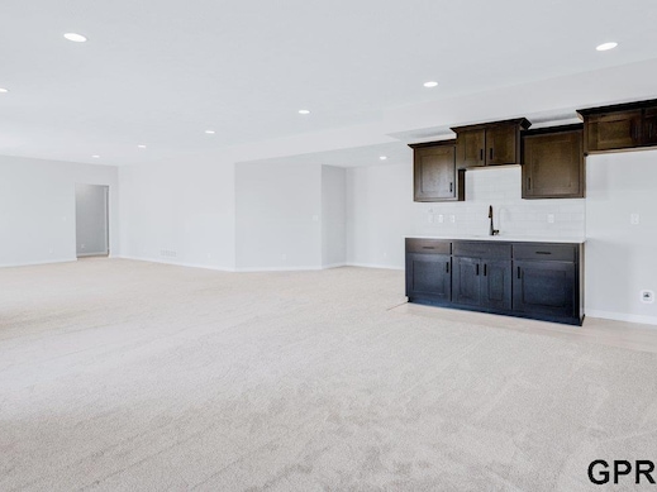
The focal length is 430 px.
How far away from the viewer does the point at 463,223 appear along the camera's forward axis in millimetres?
5915

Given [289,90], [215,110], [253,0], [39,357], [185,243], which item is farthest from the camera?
[185,243]

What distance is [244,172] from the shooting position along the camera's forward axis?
8.95 meters

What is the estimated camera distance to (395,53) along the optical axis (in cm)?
387

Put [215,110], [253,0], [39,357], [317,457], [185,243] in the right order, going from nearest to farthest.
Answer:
[317,457]
[253,0]
[39,357]
[215,110]
[185,243]

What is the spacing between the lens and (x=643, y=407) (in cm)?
259

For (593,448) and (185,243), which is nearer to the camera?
(593,448)

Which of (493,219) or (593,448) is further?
(493,219)

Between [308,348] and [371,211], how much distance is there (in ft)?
20.1

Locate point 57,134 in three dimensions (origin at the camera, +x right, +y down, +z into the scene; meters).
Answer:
(-4.62, -1.90, 7.42)

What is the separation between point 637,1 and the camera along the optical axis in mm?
2958

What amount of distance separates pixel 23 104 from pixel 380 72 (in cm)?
450

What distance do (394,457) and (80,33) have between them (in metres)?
3.73

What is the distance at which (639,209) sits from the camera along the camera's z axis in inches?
179

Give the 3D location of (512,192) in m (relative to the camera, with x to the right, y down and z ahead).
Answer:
(2.30, -0.67, 5.45)

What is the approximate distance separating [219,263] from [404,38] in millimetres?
6903

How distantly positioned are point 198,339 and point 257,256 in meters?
5.17

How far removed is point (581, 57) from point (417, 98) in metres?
1.80

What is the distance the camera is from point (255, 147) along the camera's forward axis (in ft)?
27.8

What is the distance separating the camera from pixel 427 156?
5.81 meters

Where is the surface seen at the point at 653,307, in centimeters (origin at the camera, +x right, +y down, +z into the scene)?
(340, 65, 453)

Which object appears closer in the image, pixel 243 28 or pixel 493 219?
pixel 243 28

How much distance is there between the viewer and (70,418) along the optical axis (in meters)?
2.46
